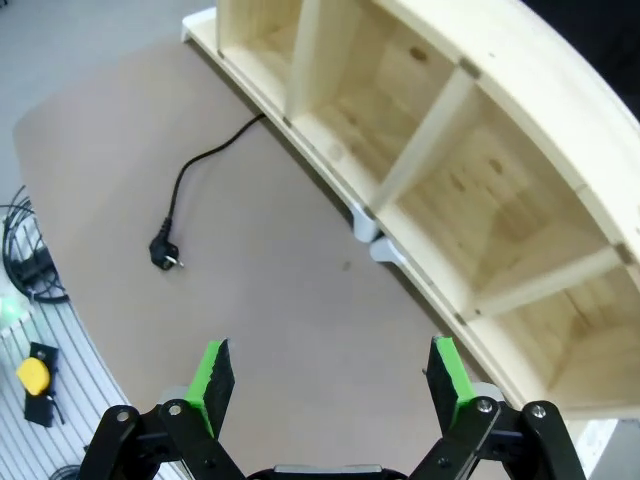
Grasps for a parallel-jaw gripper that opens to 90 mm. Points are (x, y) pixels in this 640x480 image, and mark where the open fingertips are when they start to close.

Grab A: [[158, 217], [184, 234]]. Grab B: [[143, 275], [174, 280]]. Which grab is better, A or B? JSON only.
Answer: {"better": "A", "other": "misses"}

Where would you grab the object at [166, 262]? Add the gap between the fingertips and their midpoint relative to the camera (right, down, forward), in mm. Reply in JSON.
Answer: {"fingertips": [[160, 218], [181, 217]], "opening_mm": 32, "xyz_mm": [-214, -44, 488]}

